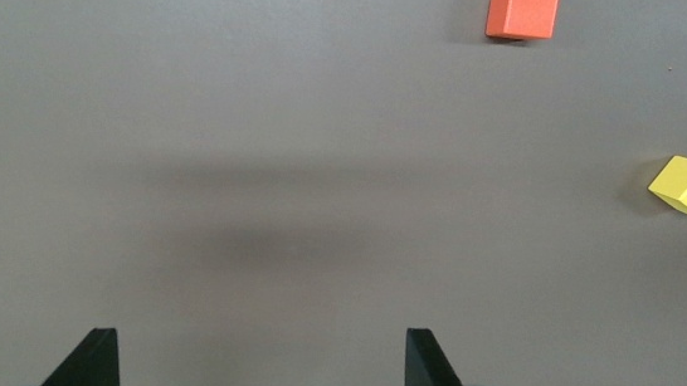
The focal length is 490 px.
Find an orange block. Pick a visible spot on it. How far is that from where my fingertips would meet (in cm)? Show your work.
Where the fingertips would meet: pixel (264, 339), depth ≈ 16.4 cm
Orange block: pixel (524, 8), depth ≈ 47.6 cm
Forward = object depth − fingertip depth = 47.6 − 16.4 = 31.2 cm
Right of the fingertips ≈ 23.6 cm
Down from the fingertips ≈ -20.7 cm
Total distance = √(forward² + right² + down²) = √(31.2² + 23.6² + (-20.7)²) = 44.3 cm
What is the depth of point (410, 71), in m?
0.53
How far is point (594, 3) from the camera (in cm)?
51.6
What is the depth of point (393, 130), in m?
0.54
